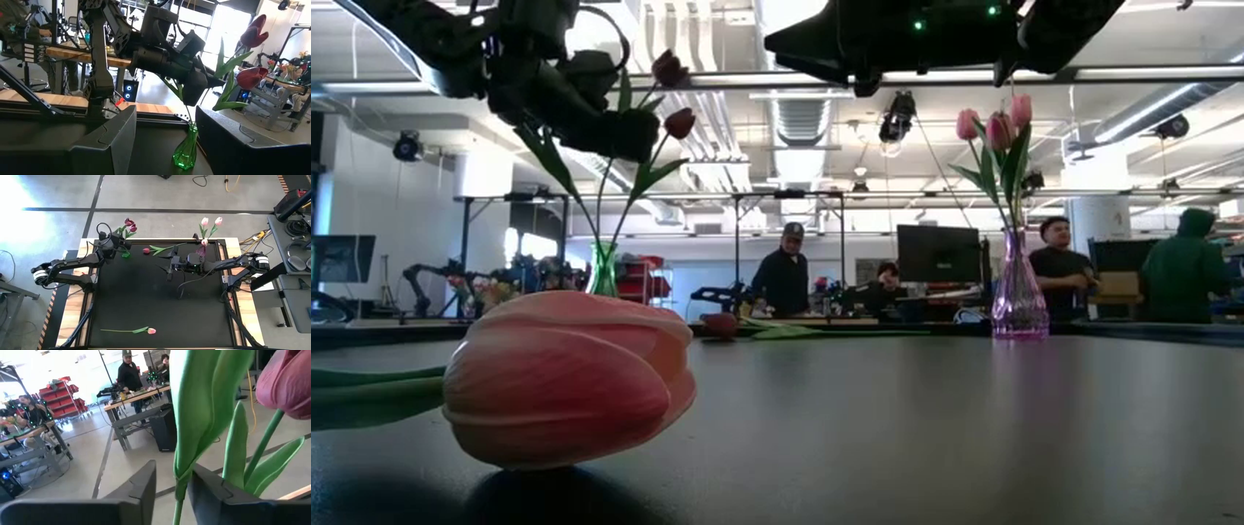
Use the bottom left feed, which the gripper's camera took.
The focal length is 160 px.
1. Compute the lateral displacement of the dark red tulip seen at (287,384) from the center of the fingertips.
58 mm to the right.
